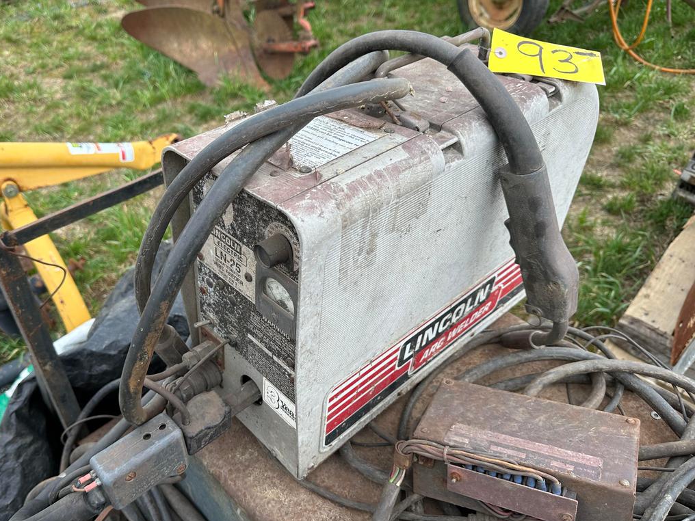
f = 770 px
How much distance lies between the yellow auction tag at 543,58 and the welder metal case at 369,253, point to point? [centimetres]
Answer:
34.2 cm
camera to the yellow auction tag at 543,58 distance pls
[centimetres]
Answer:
88.2 cm
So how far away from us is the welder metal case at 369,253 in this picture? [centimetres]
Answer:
74.4 cm
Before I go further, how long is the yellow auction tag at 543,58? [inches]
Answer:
5.1 in
